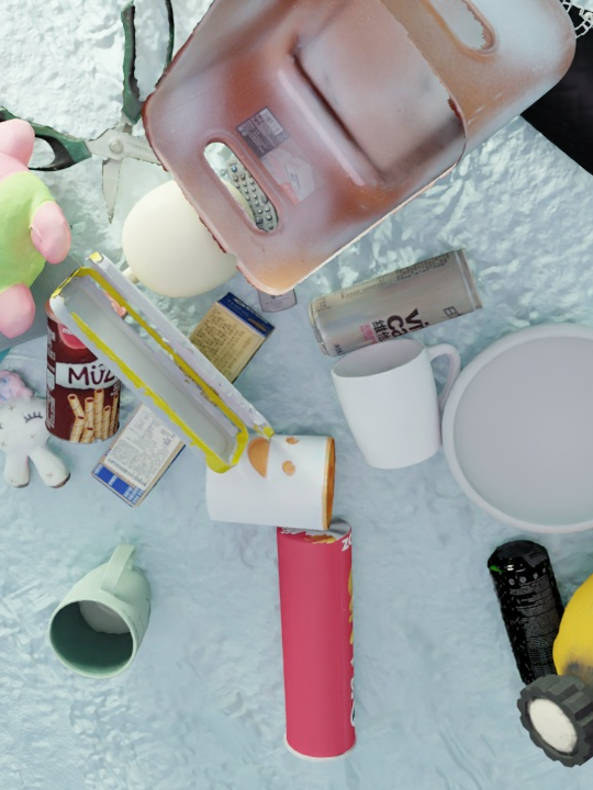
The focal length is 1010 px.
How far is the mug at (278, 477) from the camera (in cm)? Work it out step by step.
Opposite edges: (206, 482), (333, 482)
True size ~ 11.3 cm
Apparent size = 333 - 206 = 127 px
Depth = focal length * true size / apparent size = 1010 * 11.3 / 127 = 89.9 cm
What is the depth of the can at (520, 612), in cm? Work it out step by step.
Opposite edges: (512, 540), (550, 674)
True size ~ 12.3 cm
Apparent size = sqrt((550 - 512)**2 + (674 - 540)**2) = 139 px
Depth = focal length * true size / apparent size = 1010 * 12.3 / 139 = 89.4 cm
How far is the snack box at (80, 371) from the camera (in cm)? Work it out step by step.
Opposite edges: (51, 309), (50, 434)
True size ~ 11.1 cm
Apparent size = sqrt((51 - 50)**2 + (434 - 309)**2) = 125 px
Depth = focal length * true size / apparent size = 1010 * 11.1 / 125 = 89.7 cm
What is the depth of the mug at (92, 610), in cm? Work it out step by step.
Opposite edges: (135, 547), (54, 652)
True size ~ 12.5 cm
Apparent size = sqrt((135 - 54)**2 + (652 - 547)**2) = 133 px
Depth = focal length * true size / apparent size = 1010 * 12.5 / 133 = 94.9 cm
